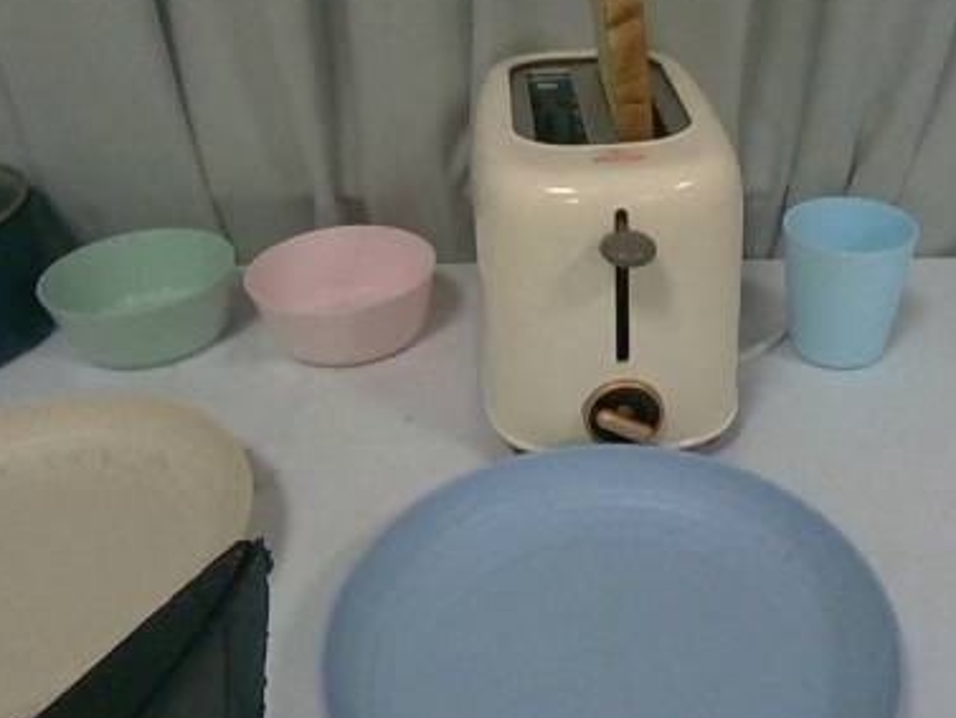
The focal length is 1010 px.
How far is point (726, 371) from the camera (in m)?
0.511
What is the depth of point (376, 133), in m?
0.660
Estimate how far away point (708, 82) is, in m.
0.626
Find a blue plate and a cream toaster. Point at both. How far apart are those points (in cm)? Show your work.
Blue plate: at (612, 663), depth ~ 41.0 cm
Cream toaster: at (612, 242), depth ~ 44.4 cm
Offset in the image plane ~ 17.4 cm
Depth offset = 44.4 - 41.0 = 3.4 cm
Straight-line distance = sqrt(offset in the image plane**2 + depth offset**2) = sqrt(17.4**2 + 3.4**2) = 17.7 cm
